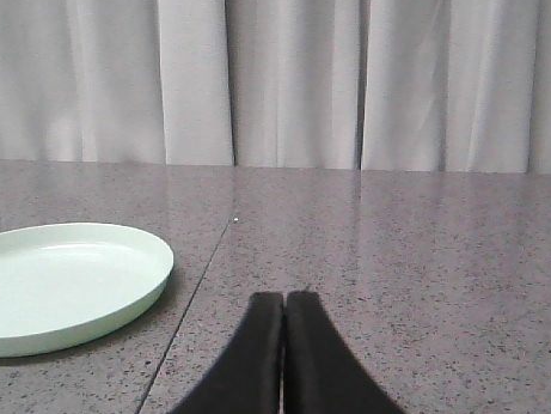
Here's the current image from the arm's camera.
<question>please estimate depth for the plate near x=37, y=287
Measure in inches. Answer in JSON.</question>
<answer>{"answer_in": 17.9}</answer>
